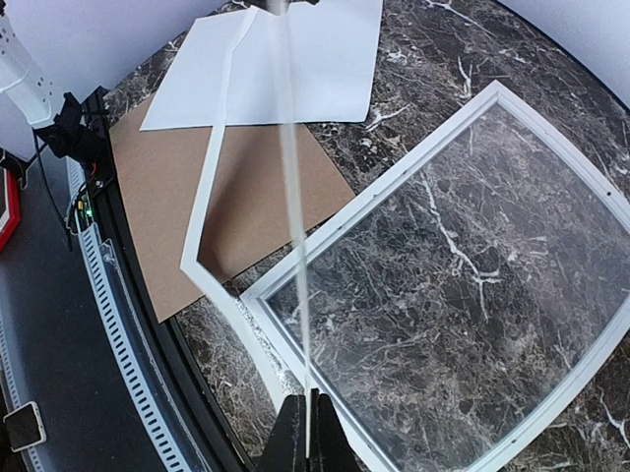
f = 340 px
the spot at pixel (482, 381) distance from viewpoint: 0.30 metres
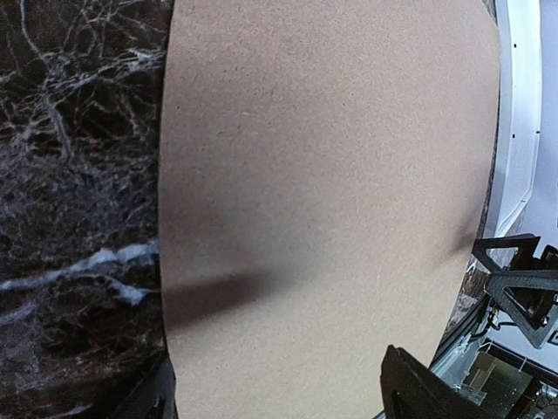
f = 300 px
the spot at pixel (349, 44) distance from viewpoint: 0.10 metres
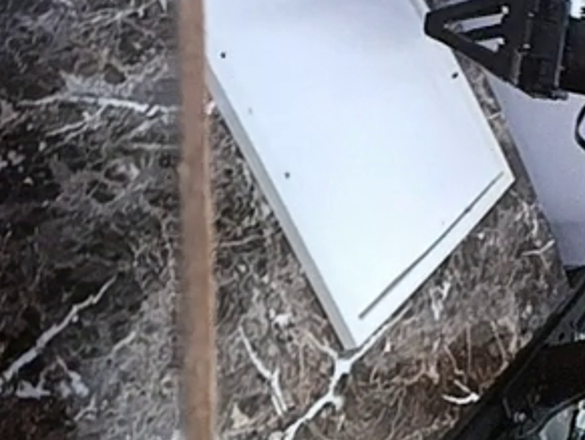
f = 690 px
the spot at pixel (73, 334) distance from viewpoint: 0.38 metres
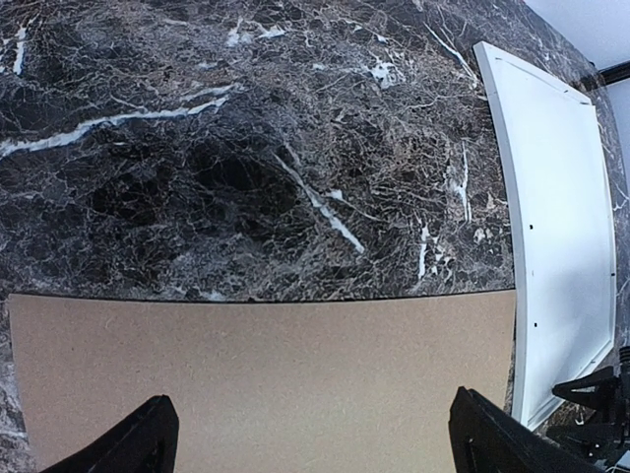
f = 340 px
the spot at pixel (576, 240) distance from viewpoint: 0.35 metres
